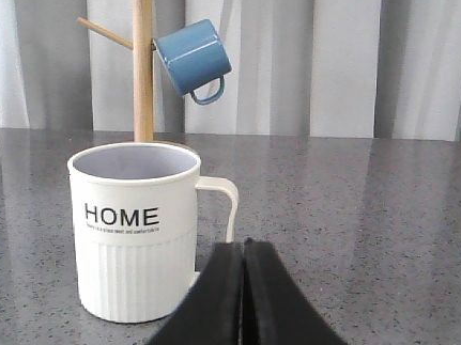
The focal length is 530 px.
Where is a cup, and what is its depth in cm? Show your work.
Pixel: (193, 53)
Endpoints: (170, 77), (224, 50)
Apparent size = √((224 - 170)² + (77 - 50)²) = 60 px
Actual size ≈ 6.9 cm
Depth = focal length × actual size / apparent size = 530 × 6.9 / 60 = 61.0 cm
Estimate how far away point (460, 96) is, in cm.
77.9
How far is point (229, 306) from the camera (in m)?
0.086
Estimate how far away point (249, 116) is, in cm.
78.9
